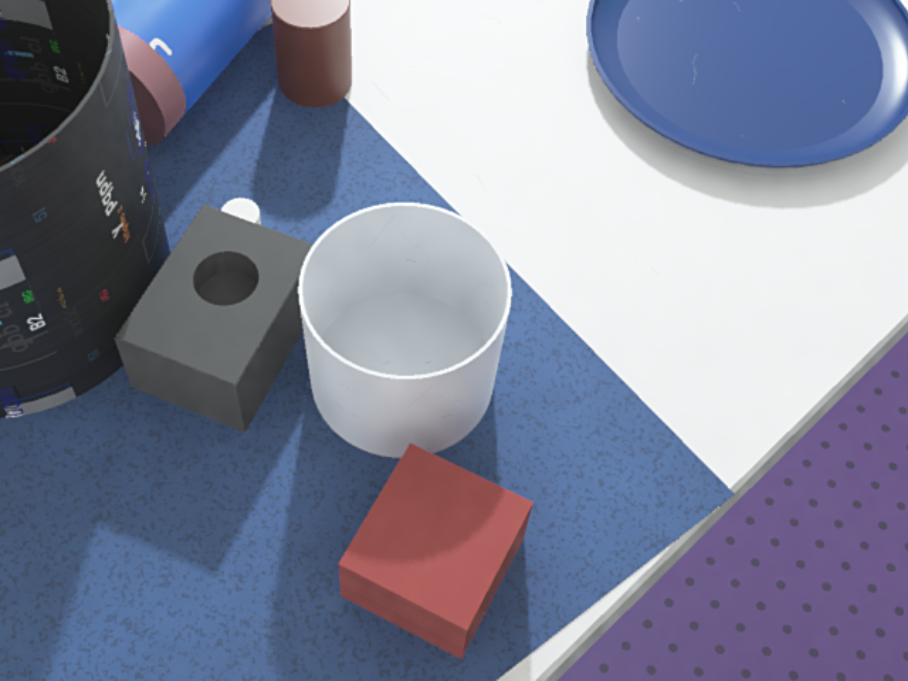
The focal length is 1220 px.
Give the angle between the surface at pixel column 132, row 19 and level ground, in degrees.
About 3°
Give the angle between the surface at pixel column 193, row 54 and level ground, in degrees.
About 64°
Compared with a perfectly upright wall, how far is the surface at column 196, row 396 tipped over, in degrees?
About 0°
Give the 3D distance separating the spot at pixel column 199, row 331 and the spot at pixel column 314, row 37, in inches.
About 5.8 inches
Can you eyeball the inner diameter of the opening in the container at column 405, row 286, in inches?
About 2.8 inches
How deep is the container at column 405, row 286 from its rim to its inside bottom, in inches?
About 2.2 inches
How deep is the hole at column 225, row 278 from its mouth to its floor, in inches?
About 0.5 inches
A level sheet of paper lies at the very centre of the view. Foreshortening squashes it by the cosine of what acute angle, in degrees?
About 32°
